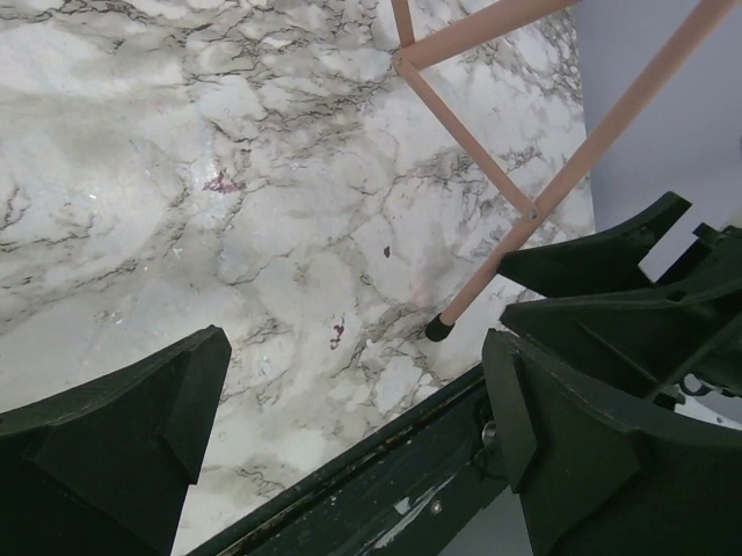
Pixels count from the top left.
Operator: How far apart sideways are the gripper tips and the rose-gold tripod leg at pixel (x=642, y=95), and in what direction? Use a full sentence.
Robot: In the left-right direction, the rose-gold tripod leg at pixel (x=642, y=95) is displaced from the claw by 14.9 cm to the right.
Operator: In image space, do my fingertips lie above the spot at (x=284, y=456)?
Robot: Yes.
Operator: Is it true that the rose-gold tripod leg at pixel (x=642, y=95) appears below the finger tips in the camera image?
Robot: No.
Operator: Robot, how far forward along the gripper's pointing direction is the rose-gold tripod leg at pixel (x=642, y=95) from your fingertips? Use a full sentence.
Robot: The approach-axis offset between the TCP and the rose-gold tripod leg at pixel (x=642, y=95) is 14.9 cm.
